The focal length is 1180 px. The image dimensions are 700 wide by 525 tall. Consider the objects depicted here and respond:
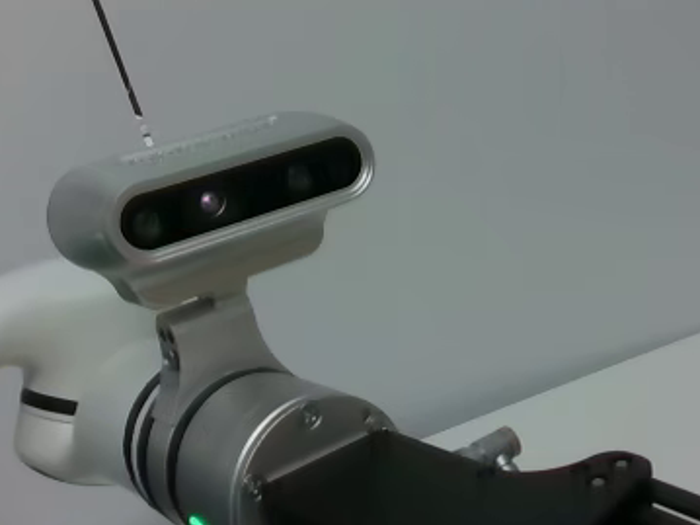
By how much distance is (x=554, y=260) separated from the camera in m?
0.833

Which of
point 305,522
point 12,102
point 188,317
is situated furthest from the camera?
point 12,102

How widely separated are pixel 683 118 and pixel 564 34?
10.6cm

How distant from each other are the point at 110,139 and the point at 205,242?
480mm

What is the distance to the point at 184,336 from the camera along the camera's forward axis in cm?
35.0

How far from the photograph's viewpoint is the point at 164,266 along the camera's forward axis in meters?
0.320

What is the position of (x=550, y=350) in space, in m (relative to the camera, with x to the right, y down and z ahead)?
(0.145, 0.064, 0.849)

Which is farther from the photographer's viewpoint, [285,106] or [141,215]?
[285,106]

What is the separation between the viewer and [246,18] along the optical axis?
77.2cm

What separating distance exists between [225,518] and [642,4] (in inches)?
22.94

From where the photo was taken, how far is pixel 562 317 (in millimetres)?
844

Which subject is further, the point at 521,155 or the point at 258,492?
the point at 521,155

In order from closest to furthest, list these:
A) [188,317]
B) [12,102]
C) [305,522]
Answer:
[305,522]
[188,317]
[12,102]

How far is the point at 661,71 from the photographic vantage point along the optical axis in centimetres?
80.7

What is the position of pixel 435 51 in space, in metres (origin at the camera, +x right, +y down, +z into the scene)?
(0.058, -0.142, 0.789)

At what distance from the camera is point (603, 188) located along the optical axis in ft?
2.701

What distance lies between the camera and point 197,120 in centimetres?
78.5

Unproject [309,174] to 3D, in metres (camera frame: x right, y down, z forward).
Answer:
(-0.012, -0.025, 0.335)

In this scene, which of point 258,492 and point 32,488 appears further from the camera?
point 32,488

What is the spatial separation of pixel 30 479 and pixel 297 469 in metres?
0.553

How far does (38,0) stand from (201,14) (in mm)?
101

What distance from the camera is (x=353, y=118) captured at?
79.4cm

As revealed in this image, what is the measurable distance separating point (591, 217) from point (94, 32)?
359mm
